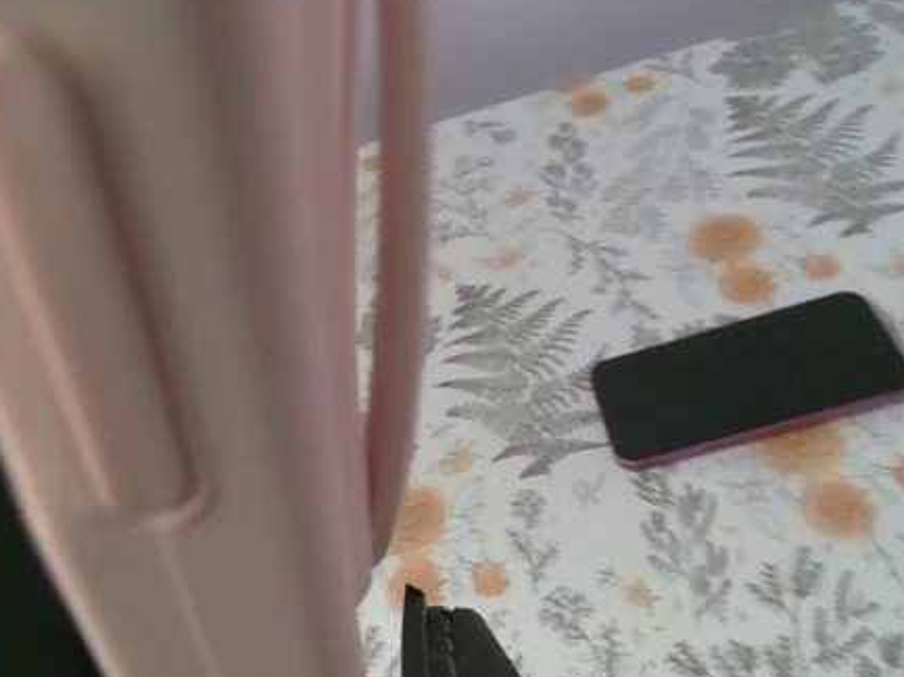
Say the pink case near column 69, row 3 is blown leftward. Does it drift toward the middle or the edge of the image? -> the edge
To push the black phone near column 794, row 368 off the nearer of the photo's left and right edges, which side of it do I poke, right or left? -> left
